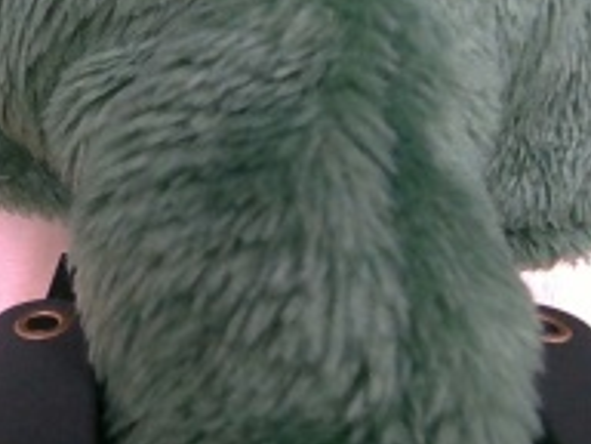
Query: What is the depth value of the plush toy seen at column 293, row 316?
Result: Approximately 2.5 inches
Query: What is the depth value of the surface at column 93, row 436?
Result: Approximately 2.5 inches
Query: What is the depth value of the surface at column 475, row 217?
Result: Approximately 2.7 inches
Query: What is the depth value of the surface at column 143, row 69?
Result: Approximately 2.7 inches
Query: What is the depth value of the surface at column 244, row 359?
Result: Approximately 2.5 inches
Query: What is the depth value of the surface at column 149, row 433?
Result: Approximately 2.6 inches
